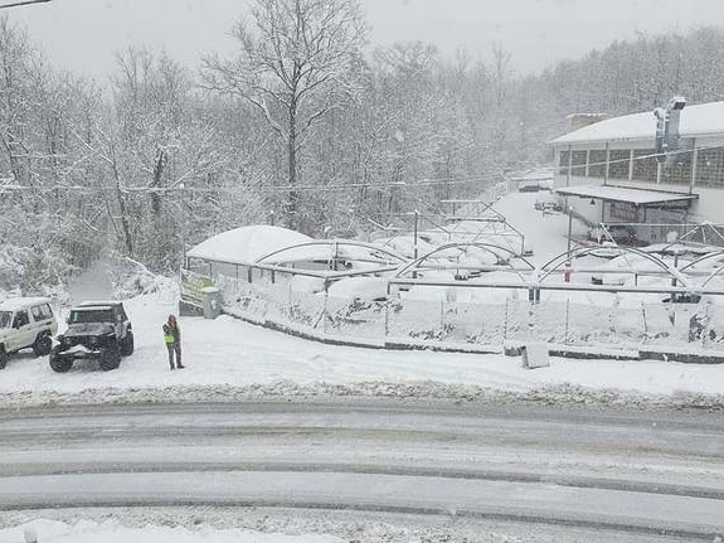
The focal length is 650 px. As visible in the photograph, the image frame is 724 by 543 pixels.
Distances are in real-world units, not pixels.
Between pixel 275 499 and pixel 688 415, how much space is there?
330 inches

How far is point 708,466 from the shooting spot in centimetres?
1046

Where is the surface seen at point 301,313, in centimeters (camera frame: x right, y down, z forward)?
(-176, 121, 1900)

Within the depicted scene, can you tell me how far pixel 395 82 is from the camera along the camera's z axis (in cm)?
6479

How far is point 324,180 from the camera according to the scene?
57.0 metres

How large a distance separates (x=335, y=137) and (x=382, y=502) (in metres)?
53.2

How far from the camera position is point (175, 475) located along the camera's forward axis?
10489mm

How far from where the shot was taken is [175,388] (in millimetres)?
15186

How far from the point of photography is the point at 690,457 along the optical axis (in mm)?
10815

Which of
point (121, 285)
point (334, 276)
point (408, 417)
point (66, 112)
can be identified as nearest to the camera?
point (408, 417)

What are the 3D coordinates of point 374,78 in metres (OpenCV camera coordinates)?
(1.24, -18.97, 64.30)

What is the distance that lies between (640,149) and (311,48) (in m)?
22.3

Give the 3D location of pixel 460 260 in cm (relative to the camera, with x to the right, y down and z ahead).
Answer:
(493, -57, 3272)

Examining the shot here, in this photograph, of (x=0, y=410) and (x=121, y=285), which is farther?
(x=121, y=285)

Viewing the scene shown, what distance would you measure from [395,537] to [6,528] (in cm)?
530

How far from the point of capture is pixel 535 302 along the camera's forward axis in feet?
53.9

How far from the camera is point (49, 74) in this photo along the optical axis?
4834 cm

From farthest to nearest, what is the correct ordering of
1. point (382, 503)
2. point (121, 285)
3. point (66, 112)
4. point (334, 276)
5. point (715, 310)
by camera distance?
point (66, 112) → point (121, 285) → point (334, 276) → point (715, 310) → point (382, 503)

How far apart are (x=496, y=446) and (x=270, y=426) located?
4.32m

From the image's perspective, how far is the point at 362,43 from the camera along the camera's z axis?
40532 millimetres

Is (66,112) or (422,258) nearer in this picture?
(422,258)

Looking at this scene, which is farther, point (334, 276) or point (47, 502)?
point (334, 276)

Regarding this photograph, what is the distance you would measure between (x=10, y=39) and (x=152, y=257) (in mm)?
17806
